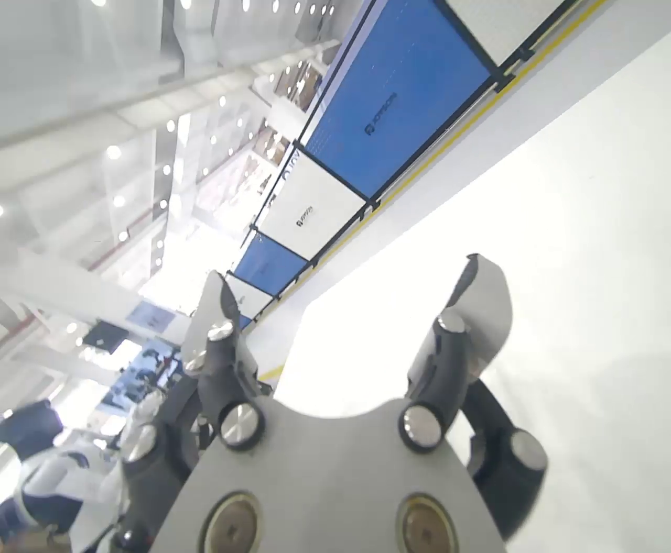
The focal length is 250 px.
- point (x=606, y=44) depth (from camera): 1.1 meters
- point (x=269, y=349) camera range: 2.9 meters
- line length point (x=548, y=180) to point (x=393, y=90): 2.1 meters
